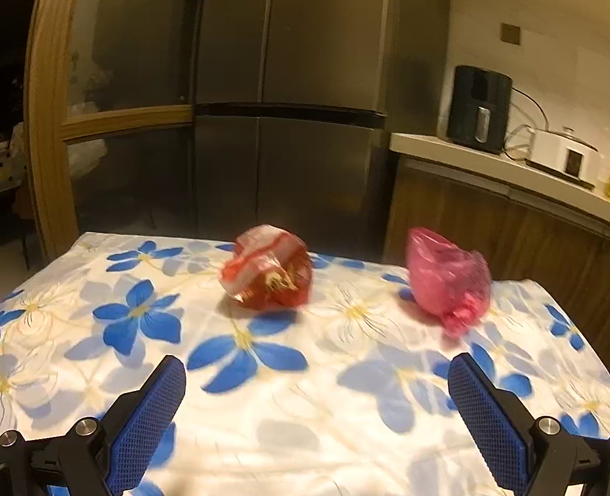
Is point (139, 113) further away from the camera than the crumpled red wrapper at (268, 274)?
yes
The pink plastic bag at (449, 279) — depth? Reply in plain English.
It's 285 millimeters away.
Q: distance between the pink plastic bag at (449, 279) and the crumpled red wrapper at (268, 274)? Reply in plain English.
It comes to 171 millimeters.
